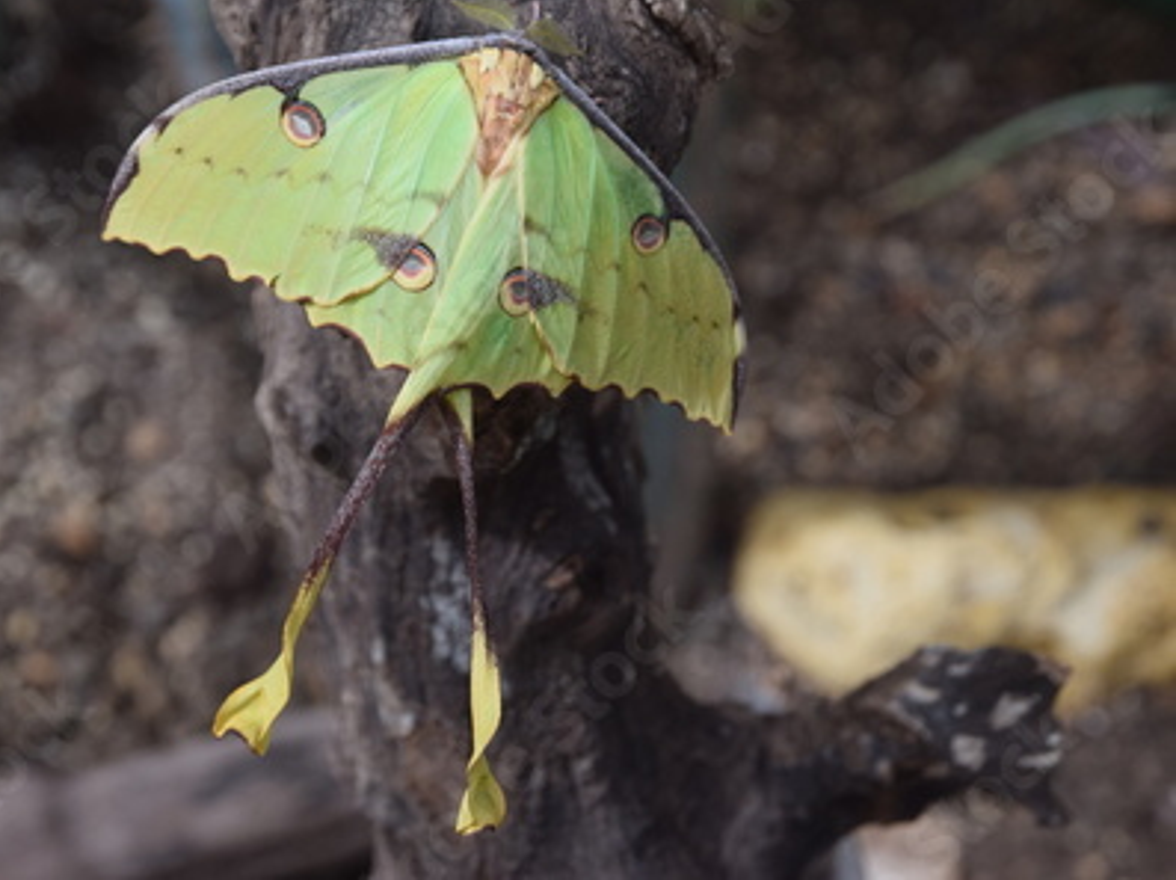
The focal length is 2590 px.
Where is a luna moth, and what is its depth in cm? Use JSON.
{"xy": [442, 265], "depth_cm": 42.1}
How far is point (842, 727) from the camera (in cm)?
52.7
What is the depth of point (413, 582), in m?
0.487
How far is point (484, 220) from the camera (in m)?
0.419
